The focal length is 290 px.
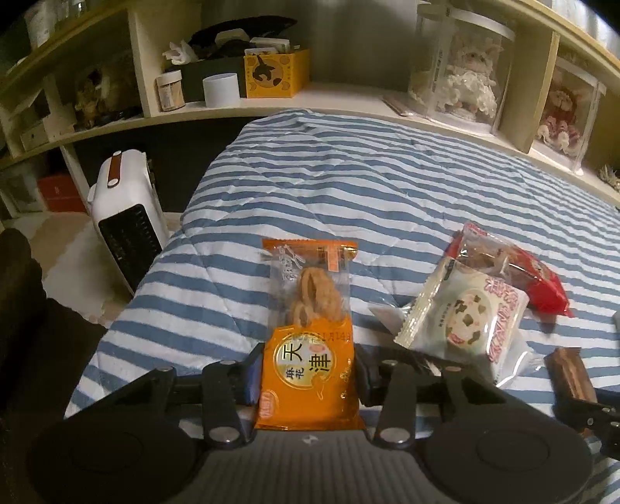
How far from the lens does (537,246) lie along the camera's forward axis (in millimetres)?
243

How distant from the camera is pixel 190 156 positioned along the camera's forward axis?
1.697 ft

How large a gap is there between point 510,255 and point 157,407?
248 mm

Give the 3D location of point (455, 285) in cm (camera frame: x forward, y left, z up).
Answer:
(14.7, -8.2, -0.1)

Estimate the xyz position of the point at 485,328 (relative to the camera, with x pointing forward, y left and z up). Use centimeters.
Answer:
(12.9, -9.2, -2.4)

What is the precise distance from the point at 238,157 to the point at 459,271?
266 mm

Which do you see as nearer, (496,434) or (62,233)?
(496,434)

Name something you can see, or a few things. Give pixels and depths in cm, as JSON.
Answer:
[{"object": "quilt", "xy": [388, 186], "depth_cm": 26.5}]

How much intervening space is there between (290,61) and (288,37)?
0.779ft

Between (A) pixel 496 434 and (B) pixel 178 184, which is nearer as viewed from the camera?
(A) pixel 496 434

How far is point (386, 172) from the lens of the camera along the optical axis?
281 millimetres

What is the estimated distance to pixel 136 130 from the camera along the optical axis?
48.2 cm

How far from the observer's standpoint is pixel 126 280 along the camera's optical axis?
1.307 feet

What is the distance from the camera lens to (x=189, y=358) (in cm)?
15.4

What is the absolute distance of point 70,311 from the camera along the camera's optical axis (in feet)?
1.035

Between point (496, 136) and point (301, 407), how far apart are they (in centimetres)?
54.7

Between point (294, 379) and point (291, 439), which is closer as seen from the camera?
point (291, 439)

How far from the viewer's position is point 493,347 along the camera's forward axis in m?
0.124
